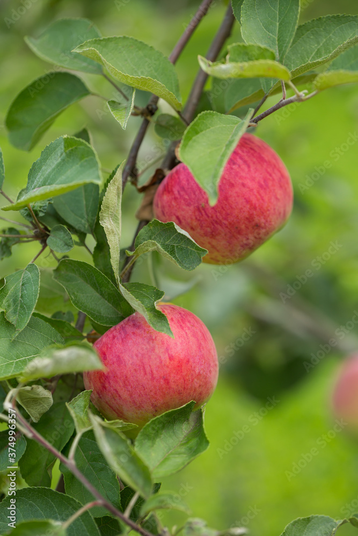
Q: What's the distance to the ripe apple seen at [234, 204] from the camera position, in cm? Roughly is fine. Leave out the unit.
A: 43
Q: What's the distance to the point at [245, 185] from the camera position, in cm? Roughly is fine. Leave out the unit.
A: 43
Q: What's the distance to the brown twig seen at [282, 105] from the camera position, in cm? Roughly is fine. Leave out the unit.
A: 38
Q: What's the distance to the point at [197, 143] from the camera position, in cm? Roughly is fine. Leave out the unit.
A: 36
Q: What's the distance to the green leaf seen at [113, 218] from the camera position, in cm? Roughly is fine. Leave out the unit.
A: 41
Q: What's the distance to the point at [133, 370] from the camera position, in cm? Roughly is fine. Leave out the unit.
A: 39
